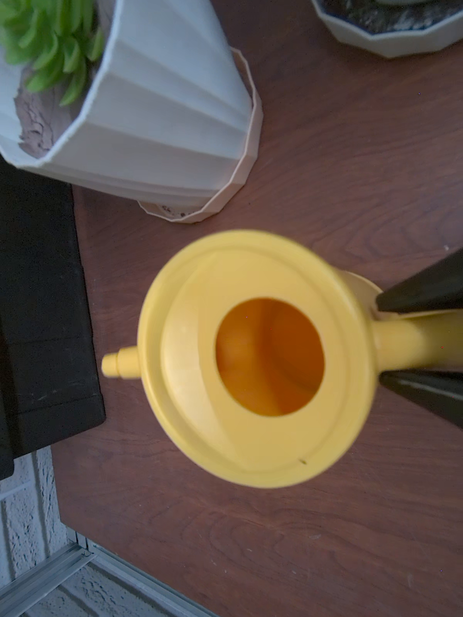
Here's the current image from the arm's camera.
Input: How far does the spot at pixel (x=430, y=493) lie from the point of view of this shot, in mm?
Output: 154 millimeters
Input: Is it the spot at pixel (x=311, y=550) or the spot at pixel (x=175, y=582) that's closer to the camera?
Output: The spot at pixel (x=311, y=550)
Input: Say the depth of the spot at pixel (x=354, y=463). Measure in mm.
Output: 178 millimeters
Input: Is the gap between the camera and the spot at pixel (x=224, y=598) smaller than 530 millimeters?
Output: Yes
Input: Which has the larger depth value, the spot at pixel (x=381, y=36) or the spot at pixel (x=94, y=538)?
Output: The spot at pixel (x=94, y=538)
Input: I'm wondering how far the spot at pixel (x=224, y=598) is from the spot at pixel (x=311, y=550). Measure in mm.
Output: 133 millimeters
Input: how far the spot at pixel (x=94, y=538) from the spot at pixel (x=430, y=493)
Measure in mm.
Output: 446 millimeters
